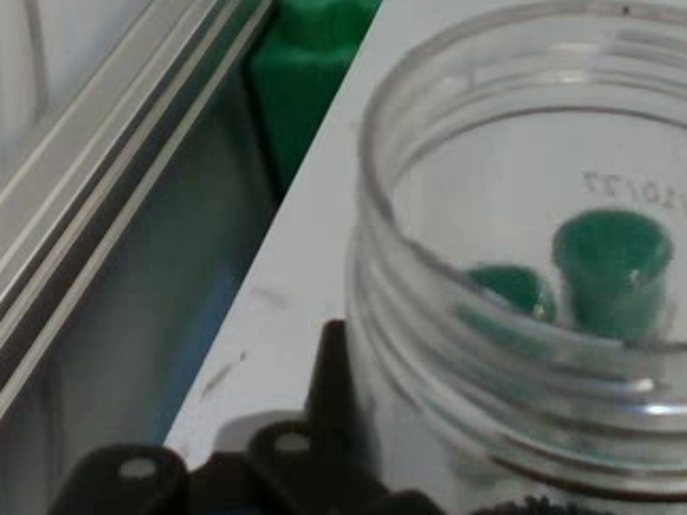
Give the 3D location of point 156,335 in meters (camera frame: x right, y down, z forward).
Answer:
(-0.143, 0.059, 0.986)

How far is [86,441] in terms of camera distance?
0.883 metres

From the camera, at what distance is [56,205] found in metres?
0.691

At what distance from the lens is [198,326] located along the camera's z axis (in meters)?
1.061

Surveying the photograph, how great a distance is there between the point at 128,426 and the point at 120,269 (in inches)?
4.51

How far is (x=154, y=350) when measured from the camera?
0.986 meters

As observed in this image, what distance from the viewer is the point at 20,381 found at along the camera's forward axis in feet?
2.137

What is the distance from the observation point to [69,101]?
78.2 cm

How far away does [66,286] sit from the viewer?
692 mm

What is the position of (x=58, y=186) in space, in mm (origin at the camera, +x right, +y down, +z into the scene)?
(-157, -39, 705)

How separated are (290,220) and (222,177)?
487 mm

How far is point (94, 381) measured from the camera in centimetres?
89.4

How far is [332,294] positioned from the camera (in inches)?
22.65

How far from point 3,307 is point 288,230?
149 millimetres

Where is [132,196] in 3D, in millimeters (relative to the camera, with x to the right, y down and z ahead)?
(-125, -36, 761)

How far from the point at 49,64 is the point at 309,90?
217 millimetres
